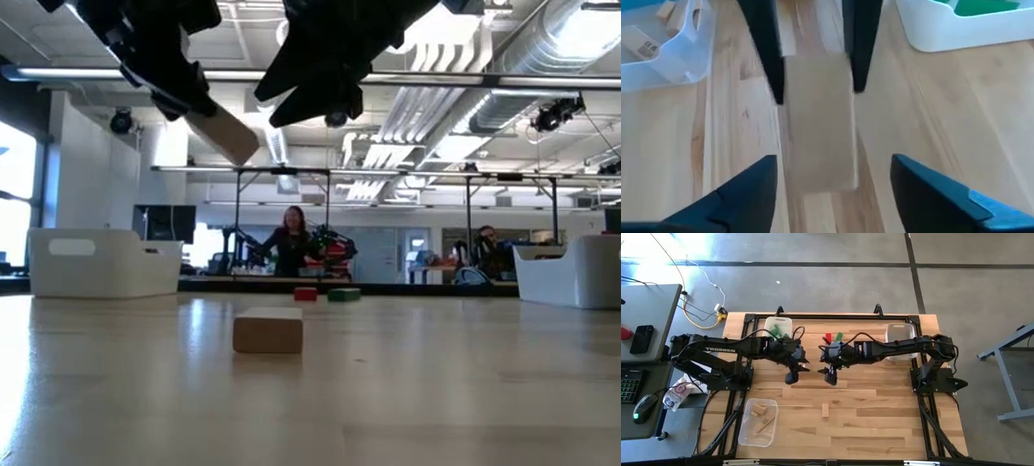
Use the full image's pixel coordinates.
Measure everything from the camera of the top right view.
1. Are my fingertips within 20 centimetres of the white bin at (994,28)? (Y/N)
N
